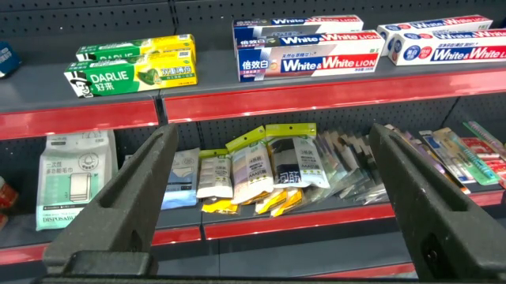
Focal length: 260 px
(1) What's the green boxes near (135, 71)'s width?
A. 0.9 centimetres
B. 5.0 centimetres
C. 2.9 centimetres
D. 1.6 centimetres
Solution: B
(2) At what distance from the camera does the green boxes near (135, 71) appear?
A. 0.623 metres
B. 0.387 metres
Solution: B
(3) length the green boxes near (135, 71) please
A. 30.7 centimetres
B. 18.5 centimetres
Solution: B
